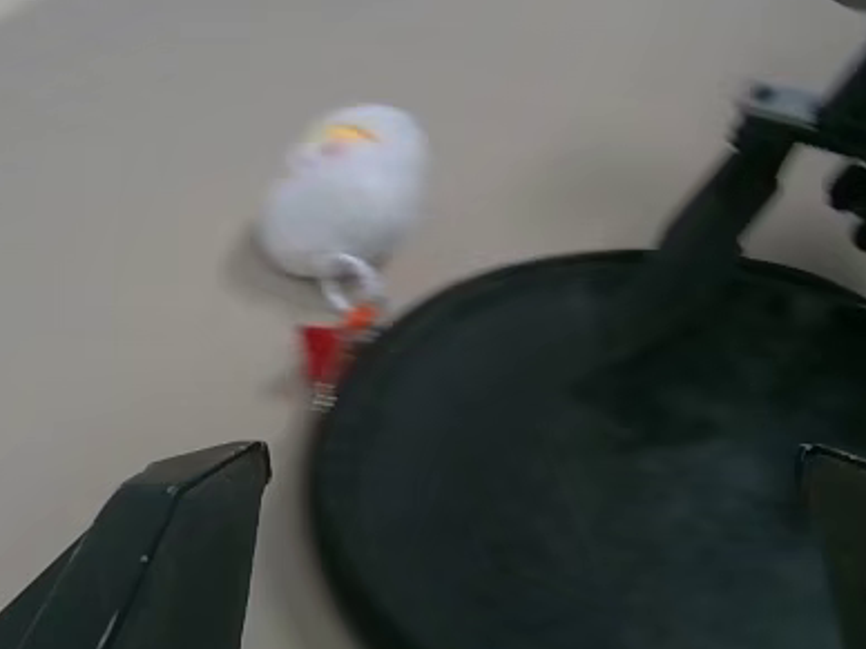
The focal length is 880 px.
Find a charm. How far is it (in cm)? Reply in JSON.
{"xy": [344, 192], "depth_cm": 29.7}
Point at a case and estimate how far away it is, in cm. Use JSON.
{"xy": [646, 527], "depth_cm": 22.2}
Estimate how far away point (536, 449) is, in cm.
24.1
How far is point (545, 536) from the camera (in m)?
0.221
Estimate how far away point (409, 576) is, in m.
0.213
